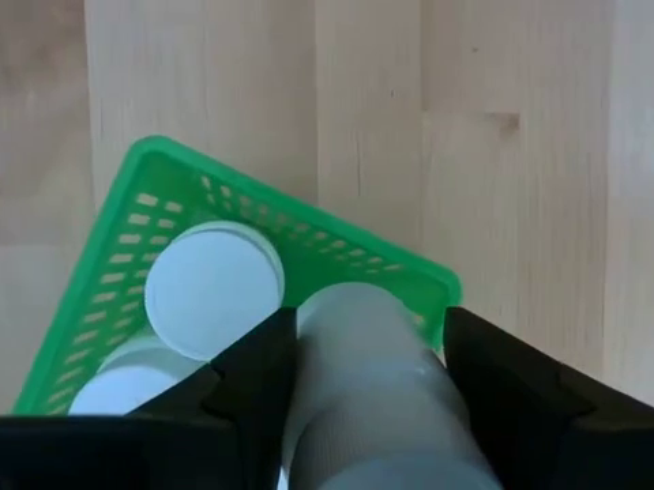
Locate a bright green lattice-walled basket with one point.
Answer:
(341, 252)

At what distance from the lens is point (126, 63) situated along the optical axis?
0.180m

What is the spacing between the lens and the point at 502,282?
0.654 ft

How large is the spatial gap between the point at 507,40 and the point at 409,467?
19.4 cm

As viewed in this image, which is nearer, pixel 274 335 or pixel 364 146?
pixel 274 335

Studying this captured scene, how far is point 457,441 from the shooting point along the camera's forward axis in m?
0.064

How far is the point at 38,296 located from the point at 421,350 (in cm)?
16.6

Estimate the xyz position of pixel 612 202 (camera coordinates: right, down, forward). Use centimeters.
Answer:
(13.3, -2.0, 20.3)

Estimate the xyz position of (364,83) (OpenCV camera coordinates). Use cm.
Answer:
(1.6, -6.9, 18.9)

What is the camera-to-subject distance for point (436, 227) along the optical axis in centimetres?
19.5

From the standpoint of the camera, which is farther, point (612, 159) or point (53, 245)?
point (612, 159)

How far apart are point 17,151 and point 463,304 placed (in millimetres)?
198

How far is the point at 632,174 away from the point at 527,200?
53 mm

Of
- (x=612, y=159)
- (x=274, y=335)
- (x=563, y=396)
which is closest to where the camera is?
(x=563, y=396)

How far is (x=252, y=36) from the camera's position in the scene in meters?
0.184

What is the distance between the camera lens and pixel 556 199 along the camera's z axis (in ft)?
0.656

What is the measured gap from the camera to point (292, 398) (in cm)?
7.7

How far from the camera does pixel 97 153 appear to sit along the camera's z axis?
0.180 metres
